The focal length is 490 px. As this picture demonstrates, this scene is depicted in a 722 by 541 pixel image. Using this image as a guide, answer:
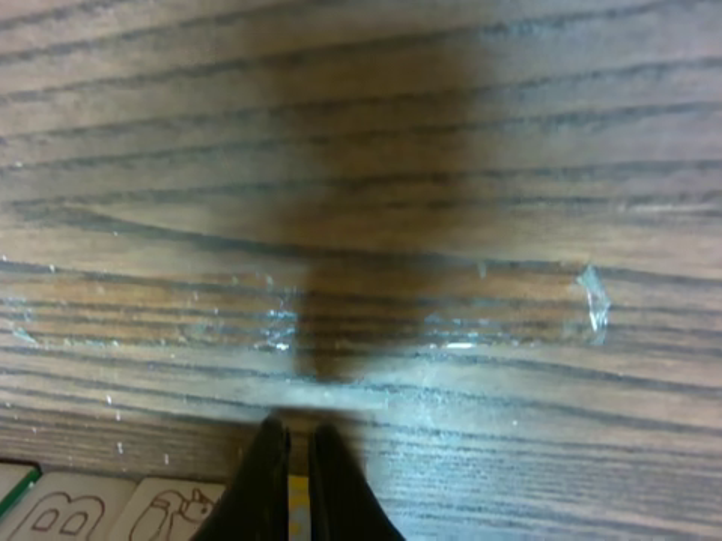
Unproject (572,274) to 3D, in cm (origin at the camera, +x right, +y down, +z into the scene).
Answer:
(3.9, 0.1, 9.6)

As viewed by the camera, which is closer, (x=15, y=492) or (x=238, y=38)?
(x=238, y=38)

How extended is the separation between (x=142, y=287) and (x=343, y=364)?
4.7 cm

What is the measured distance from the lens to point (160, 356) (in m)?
0.109

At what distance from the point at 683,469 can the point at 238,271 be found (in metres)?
0.103

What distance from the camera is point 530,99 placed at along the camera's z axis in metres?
0.085

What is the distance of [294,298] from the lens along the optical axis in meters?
0.101

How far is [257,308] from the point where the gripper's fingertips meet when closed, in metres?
0.030

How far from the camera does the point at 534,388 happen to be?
4.14 inches

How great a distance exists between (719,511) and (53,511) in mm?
155

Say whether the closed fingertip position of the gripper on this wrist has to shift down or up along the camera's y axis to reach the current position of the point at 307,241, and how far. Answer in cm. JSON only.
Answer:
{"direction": "up", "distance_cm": 4.0}

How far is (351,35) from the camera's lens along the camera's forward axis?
0.270ft

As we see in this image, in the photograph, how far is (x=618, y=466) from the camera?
0.365 feet

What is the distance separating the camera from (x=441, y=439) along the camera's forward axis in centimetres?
11.2

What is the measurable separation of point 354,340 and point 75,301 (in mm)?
64

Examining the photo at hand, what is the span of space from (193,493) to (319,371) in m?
0.049

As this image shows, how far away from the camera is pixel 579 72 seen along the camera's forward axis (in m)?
0.083

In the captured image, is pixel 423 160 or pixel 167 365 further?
pixel 167 365

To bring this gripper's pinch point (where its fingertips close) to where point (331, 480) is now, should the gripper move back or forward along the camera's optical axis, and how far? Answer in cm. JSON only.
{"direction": "back", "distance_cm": 2.5}

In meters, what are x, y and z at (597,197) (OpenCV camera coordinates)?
(0.041, -0.013, 0.090)

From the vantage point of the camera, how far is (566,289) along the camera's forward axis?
0.097 metres

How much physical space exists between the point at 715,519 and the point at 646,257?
6.5 centimetres

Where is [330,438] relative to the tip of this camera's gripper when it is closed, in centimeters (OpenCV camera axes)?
(0.5, -0.6, -1.1)

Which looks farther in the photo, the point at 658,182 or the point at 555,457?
the point at 555,457

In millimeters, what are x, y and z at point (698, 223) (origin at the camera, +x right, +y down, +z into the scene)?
(58, -8, 91)
